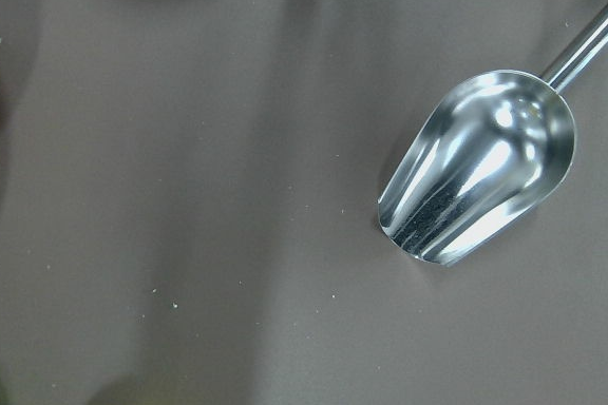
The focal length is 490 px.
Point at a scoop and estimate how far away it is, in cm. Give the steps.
Position in the image: (493, 150)
Edge pixels: (489, 72), (564, 177)
Span in the image = sqrt((564 - 489)^2 + (177 - 72)^2) = 129 px
Actual span ≈ 8.8 cm
Depth = focal length * actual span / span in the image = 490 * 8.8 / 129 = 33.4 cm
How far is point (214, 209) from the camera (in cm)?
36.6
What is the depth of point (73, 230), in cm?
36.7
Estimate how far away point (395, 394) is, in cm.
35.5
